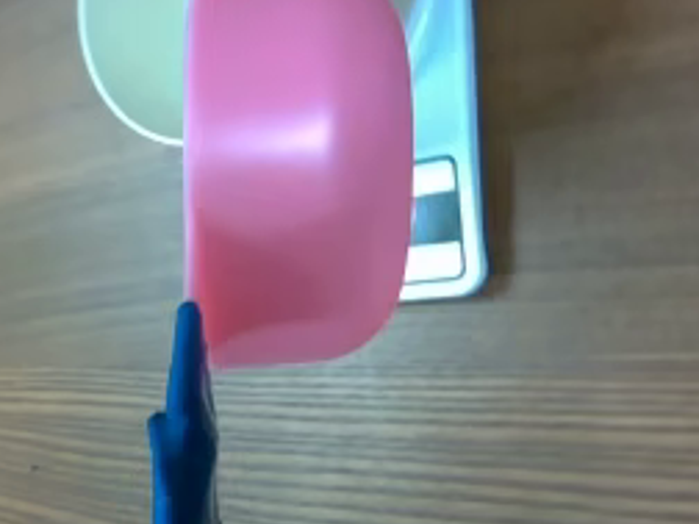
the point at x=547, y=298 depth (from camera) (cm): 41
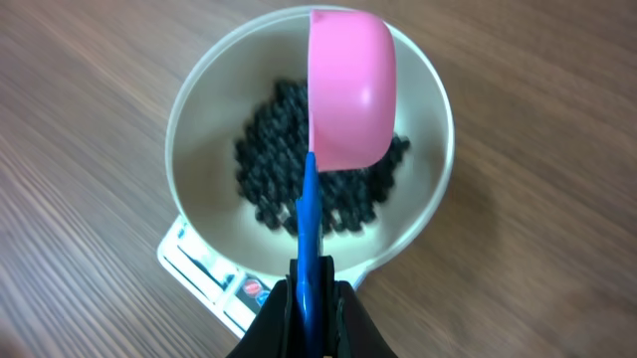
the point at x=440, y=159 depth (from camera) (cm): 18
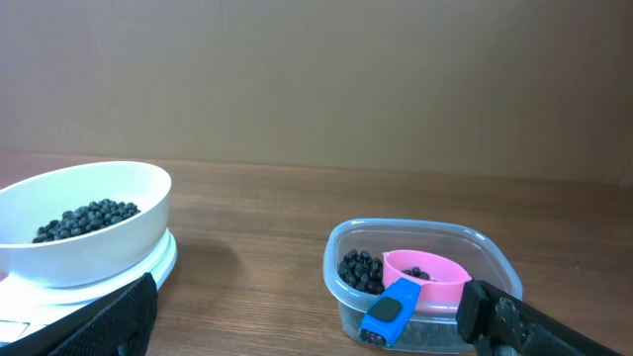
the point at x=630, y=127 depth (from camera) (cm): 55
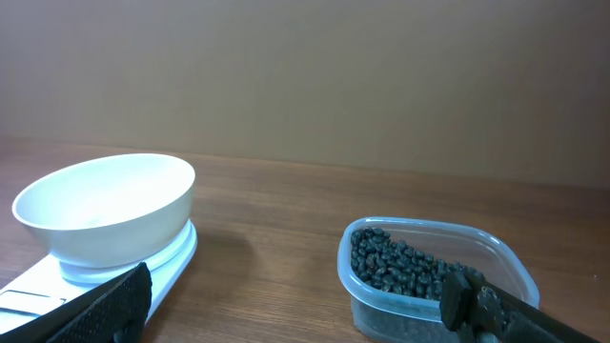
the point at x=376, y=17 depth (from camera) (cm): 51
